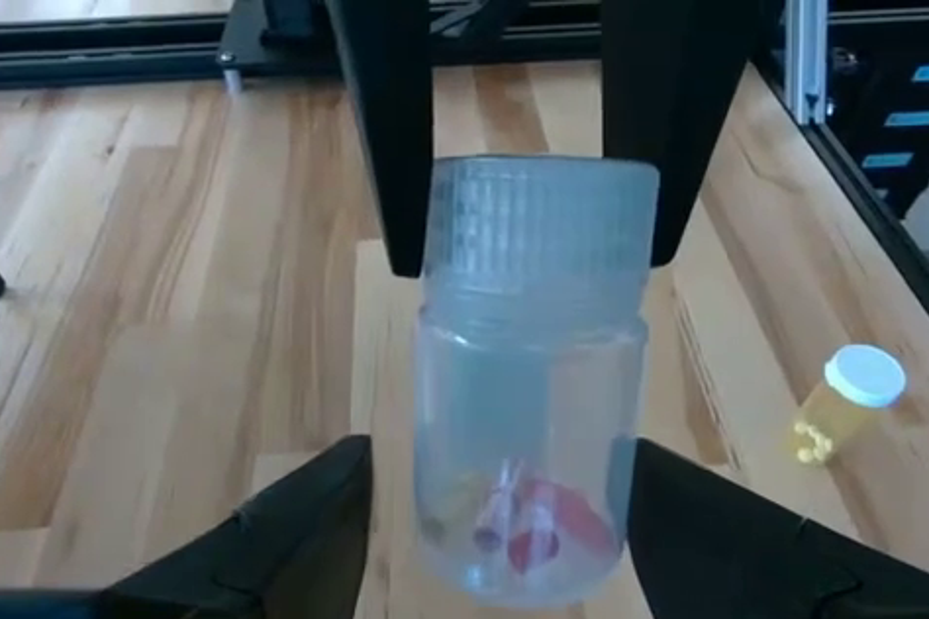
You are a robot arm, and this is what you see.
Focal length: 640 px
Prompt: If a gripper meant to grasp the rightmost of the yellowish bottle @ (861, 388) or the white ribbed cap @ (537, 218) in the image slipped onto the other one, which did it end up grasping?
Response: the white ribbed cap

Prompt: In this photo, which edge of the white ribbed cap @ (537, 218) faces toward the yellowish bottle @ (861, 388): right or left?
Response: right

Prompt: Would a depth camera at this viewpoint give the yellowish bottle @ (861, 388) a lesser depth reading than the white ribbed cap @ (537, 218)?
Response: no

